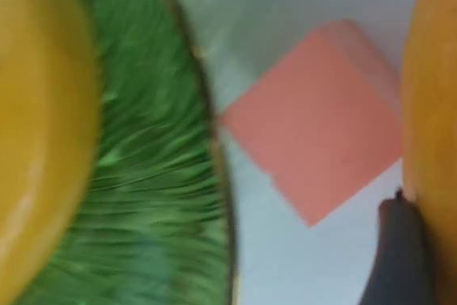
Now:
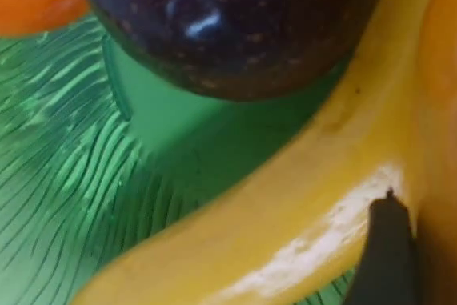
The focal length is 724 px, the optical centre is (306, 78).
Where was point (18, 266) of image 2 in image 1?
out of view
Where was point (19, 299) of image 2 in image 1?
out of view
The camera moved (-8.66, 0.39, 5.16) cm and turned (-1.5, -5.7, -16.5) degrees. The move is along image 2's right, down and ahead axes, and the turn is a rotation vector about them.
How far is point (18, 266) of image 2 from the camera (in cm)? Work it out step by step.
Same point in image 1: out of view, so can't triangulate
Depth ≈ 22.1 cm
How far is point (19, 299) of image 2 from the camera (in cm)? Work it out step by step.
Same point in image 1: out of view, so can't triangulate
Depth ≈ 21.8 cm
